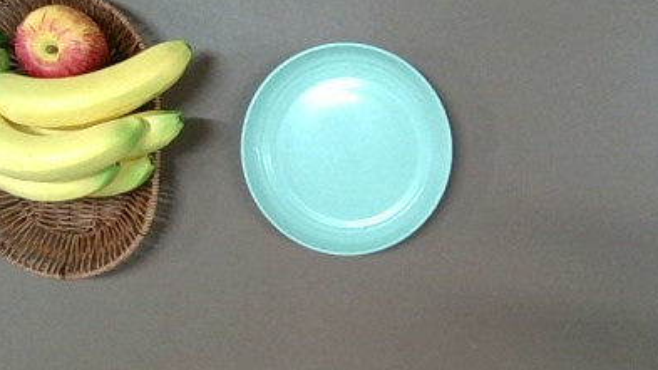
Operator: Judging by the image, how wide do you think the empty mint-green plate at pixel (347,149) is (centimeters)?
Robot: 20.0 cm
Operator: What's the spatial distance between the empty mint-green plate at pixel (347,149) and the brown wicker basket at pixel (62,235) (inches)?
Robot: 12.0 in
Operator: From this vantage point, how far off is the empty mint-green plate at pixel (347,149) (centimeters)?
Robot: 62.9 cm
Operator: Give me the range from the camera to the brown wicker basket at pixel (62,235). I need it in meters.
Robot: 0.656 m
